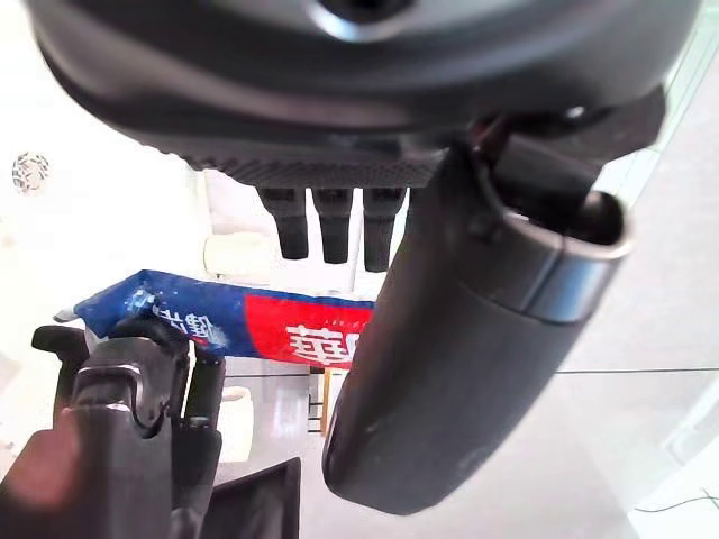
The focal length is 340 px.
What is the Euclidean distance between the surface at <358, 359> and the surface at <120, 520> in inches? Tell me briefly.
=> The 3D distance between the surface at <358, 359> and the surface at <120, 520> comes to 3.6 inches.
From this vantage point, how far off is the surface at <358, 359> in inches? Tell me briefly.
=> In this image, the depth of the surface at <358, 359> is roughly 3.1 inches.
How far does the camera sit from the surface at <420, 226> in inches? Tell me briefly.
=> The camera sees the surface at <420, 226> at a depth of 2.4 inches.
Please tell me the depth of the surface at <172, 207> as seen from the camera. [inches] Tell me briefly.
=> Looking through the camera, the surface at <172, 207> is about 21.1 inches away.
